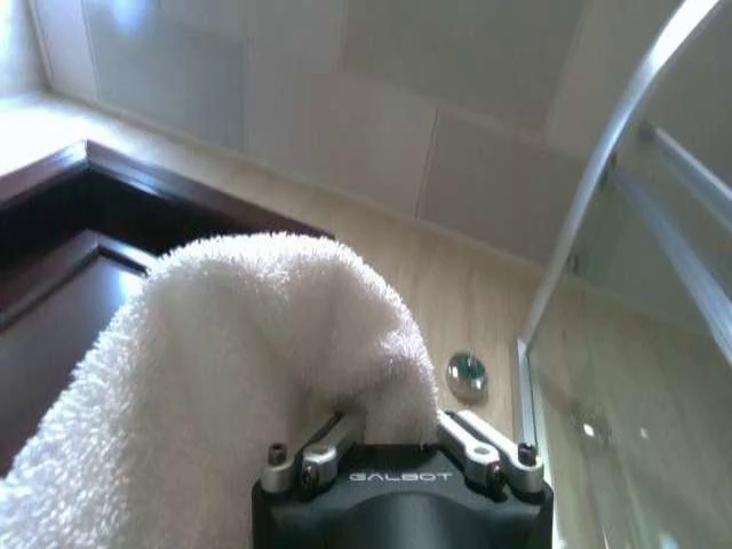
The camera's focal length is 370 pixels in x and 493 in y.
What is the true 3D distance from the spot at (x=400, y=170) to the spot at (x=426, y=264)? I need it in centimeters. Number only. 25.3
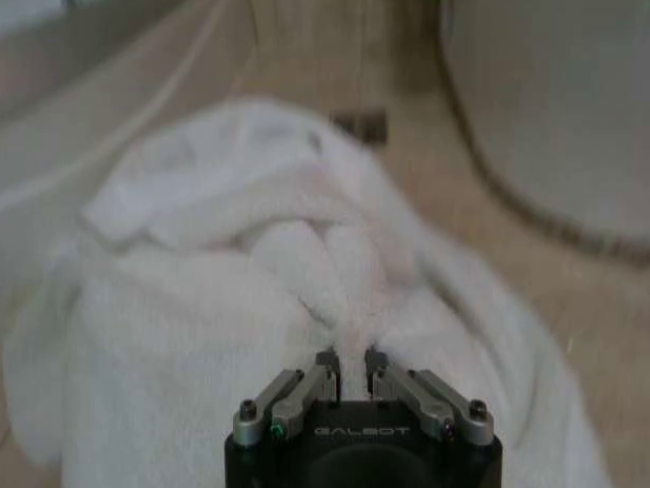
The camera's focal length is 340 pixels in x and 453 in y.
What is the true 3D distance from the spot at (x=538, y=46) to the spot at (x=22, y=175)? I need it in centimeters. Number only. 53.5
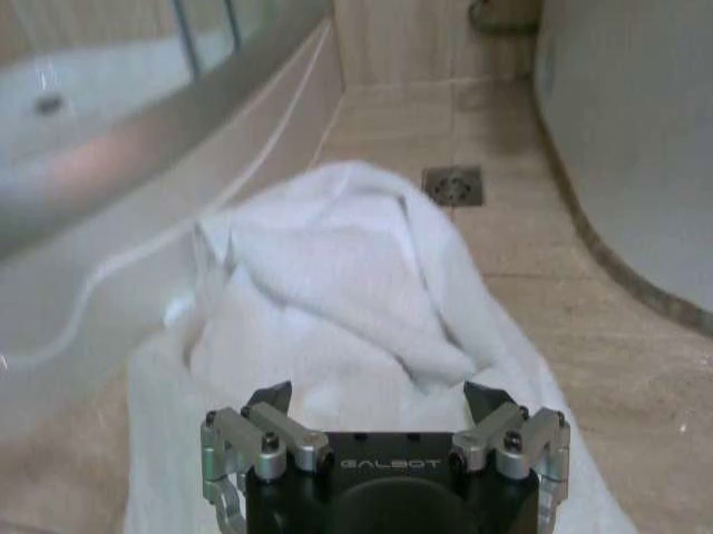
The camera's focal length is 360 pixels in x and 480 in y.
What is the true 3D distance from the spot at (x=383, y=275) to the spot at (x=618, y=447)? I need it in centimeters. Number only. 23.6
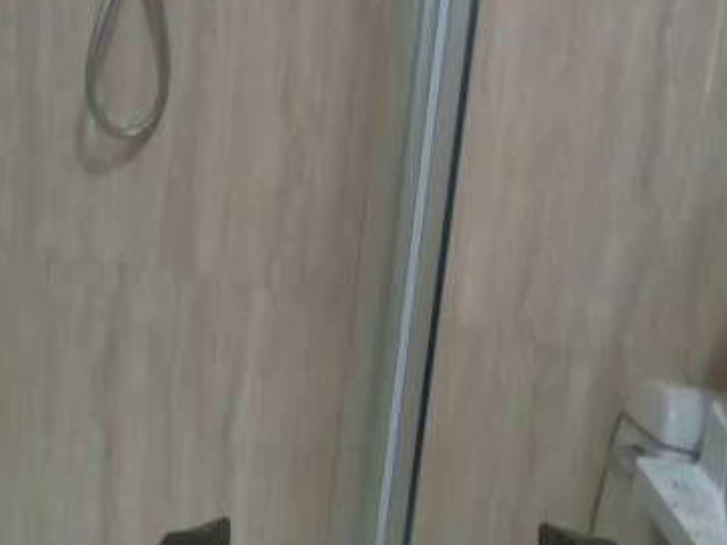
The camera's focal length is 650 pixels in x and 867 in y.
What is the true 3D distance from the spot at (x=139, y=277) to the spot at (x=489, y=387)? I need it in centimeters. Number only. 58.0
